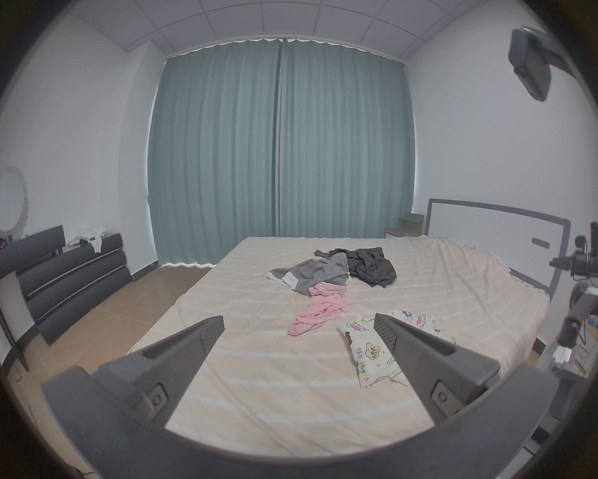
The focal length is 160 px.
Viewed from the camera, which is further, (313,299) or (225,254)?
(225,254)

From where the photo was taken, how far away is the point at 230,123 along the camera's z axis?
1405 millimetres

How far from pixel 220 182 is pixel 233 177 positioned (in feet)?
0.51

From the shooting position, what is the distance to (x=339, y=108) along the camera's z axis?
1.47m

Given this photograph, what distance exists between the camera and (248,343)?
0.37 m

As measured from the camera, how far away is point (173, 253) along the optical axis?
1.65 metres

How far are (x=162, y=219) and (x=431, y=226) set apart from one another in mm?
3094

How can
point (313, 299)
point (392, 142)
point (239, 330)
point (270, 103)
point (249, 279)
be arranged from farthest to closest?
1. point (392, 142)
2. point (270, 103)
3. point (249, 279)
4. point (313, 299)
5. point (239, 330)

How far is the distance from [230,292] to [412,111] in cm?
278.0

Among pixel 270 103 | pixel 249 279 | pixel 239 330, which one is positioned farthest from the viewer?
pixel 270 103

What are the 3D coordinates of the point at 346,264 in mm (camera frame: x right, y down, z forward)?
(197, 104, 647)

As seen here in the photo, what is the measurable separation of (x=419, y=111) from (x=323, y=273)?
241.3 cm

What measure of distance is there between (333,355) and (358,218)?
1.67 metres

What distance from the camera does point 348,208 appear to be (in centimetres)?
176.2

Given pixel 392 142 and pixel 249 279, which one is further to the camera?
pixel 392 142

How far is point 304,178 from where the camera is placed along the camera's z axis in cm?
164.2

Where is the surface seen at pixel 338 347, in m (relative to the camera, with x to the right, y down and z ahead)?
(0.103, 0.278, 0.362)

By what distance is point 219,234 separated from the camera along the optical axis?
1684mm

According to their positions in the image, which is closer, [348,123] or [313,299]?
[313,299]

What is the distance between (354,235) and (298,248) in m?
0.94

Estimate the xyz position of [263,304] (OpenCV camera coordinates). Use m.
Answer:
(-0.127, 0.229, 0.542)

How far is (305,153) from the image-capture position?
1571mm

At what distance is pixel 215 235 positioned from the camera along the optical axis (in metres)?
1.68
